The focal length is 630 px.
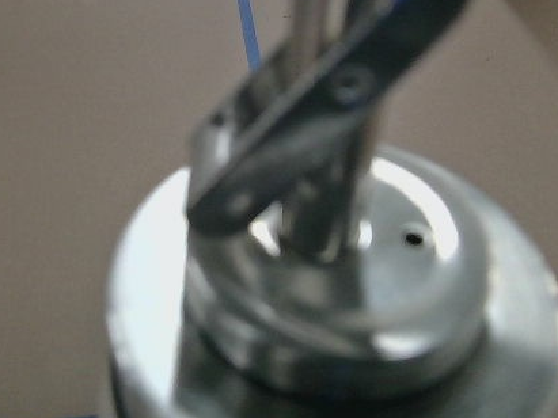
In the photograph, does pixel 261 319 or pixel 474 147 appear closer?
pixel 261 319

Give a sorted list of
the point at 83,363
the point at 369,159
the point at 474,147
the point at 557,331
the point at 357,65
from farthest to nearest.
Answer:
the point at 474,147 → the point at 83,363 → the point at 557,331 → the point at 369,159 → the point at 357,65

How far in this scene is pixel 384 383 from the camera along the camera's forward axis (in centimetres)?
13.5

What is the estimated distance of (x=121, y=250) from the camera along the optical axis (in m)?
0.16

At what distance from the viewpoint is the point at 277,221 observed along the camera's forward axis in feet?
0.46

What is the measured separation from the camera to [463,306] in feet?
0.46

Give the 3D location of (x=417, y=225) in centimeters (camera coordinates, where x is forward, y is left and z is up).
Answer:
(15.1, -3.2, -0.4)

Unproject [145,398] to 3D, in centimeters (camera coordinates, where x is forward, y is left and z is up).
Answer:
(14.0, 3.0, -4.2)

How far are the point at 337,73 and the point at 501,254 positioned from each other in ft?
0.27

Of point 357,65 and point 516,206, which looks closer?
point 357,65

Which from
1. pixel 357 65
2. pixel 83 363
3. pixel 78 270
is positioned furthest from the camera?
pixel 78 270

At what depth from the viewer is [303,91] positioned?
0.358ft

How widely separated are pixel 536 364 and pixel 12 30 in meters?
0.48

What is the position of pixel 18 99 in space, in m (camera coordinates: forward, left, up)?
(0.439, 0.189, 0.079)

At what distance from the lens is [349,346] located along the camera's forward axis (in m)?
0.13

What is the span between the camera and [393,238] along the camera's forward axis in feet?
0.48

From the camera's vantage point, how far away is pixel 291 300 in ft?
0.44

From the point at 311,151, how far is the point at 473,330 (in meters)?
0.06

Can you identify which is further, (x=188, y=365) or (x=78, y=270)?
(x=78, y=270)

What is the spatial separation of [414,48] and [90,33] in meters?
0.45

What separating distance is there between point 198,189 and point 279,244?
0.076ft

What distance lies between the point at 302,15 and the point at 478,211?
78mm

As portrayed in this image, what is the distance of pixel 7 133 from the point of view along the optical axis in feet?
1.36
